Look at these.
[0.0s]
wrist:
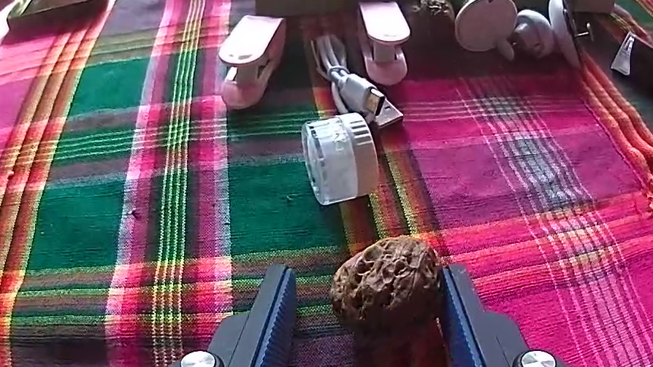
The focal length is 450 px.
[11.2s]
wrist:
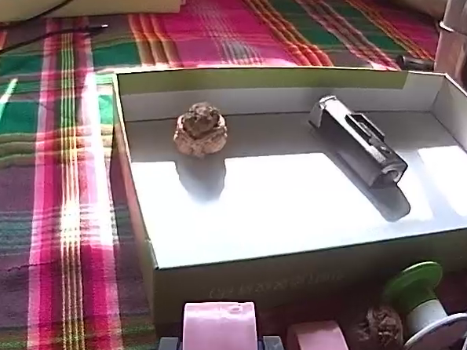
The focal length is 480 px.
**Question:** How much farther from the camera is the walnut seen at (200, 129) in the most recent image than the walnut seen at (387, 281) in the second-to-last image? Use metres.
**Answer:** 0.140 meters.

